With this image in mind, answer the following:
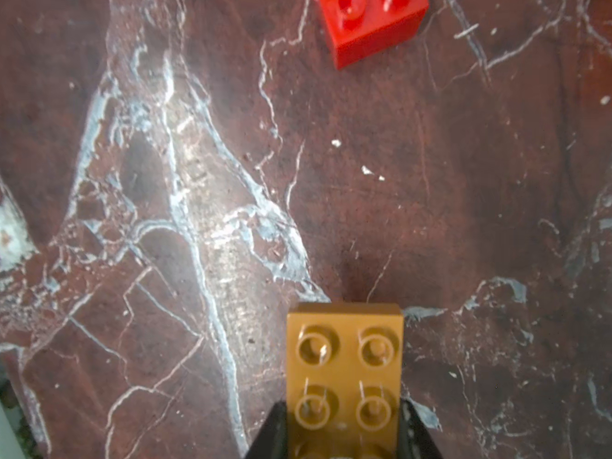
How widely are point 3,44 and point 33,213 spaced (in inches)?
2.32

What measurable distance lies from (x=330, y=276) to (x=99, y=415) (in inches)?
4.63

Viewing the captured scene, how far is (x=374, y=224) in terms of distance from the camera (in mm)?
123

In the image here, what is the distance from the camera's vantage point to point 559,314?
11.8 centimetres

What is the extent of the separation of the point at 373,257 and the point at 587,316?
9.3cm

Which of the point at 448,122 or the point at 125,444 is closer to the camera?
the point at 448,122

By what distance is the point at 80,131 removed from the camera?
0.430 feet

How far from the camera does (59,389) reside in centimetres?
14.6

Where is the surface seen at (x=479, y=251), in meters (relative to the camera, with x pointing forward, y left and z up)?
(0.119, -0.070, -0.009)

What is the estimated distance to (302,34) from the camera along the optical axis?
11.8cm

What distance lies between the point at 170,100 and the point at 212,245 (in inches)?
2.11

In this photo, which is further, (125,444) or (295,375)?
(125,444)

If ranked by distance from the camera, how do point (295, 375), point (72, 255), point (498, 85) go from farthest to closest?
1. point (72, 255)
2. point (498, 85)
3. point (295, 375)

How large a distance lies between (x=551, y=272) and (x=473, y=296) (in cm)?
3.3

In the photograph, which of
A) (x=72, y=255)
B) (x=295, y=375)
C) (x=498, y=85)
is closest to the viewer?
(x=295, y=375)

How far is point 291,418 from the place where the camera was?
0.09m

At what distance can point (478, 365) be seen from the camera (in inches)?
4.89

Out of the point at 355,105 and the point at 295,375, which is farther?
the point at 355,105

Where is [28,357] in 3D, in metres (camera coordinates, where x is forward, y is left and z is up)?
(0.146, 0.118, -0.052)

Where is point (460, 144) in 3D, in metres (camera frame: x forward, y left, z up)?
(0.116, -0.060, 0.031)

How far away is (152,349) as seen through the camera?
0.14 metres

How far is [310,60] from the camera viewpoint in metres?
0.12

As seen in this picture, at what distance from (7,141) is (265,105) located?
0.10 meters
